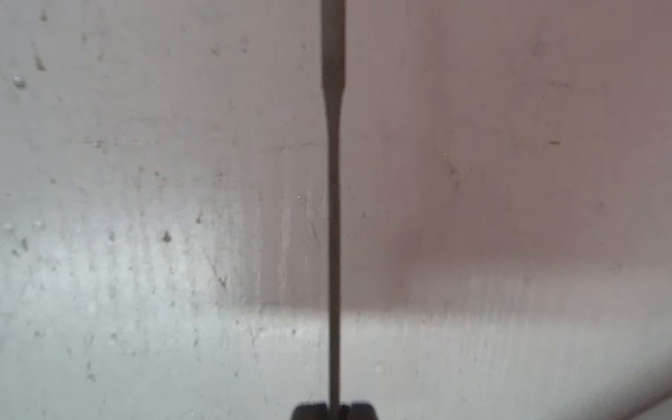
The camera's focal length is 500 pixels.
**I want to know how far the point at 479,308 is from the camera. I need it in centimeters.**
13cm from the camera.

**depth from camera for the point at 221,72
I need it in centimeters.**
The point at 221,72 sits about 11cm away.

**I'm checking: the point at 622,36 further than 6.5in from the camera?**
Nope.

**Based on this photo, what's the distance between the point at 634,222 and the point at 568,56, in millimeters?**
My estimate is 42mm.

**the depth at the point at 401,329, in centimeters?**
The point at 401,329 sits about 13cm away.

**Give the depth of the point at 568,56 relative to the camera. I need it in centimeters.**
That's 11cm.

